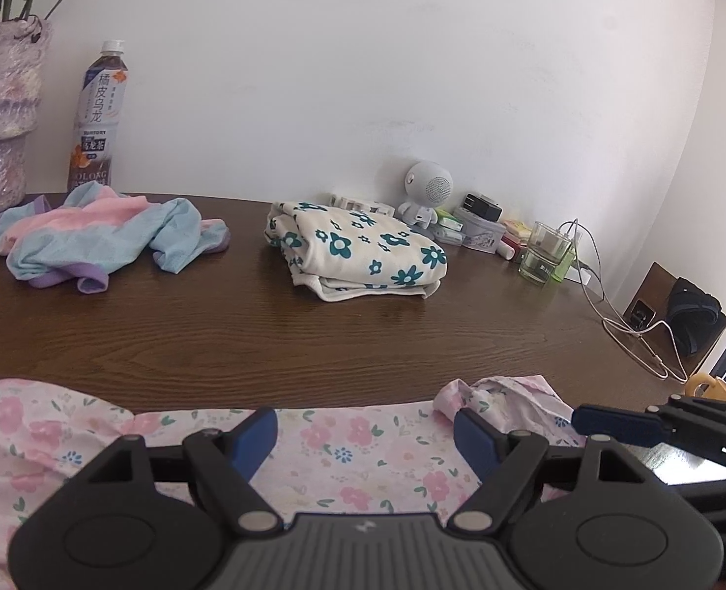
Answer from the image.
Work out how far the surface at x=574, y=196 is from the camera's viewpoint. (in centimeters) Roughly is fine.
88

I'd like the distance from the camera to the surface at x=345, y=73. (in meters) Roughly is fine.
0.49

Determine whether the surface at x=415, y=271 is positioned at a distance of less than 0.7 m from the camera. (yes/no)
yes

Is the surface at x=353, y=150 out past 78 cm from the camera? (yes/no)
no

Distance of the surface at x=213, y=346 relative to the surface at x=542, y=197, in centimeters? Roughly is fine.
87

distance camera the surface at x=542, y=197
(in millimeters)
831

